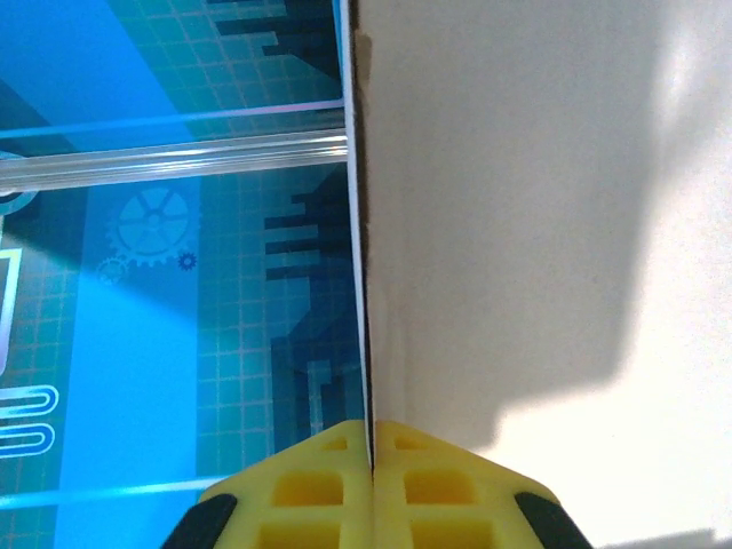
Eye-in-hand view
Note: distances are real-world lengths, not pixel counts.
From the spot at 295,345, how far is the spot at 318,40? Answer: ~412 millimetres
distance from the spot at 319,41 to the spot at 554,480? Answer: Just about 572 millimetres.
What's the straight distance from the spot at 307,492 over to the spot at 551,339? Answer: They're about 69 millimetres apart.
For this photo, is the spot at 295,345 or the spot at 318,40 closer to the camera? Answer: The spot at 318,40 is closer.
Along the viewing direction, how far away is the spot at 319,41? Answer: Around 557 millimetres.
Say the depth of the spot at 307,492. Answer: Estimated at 72 millimetres.
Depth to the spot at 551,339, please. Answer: The spot at 551,339 sits about 109 millimetres away.
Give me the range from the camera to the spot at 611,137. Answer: 100 millimetres from the camera.
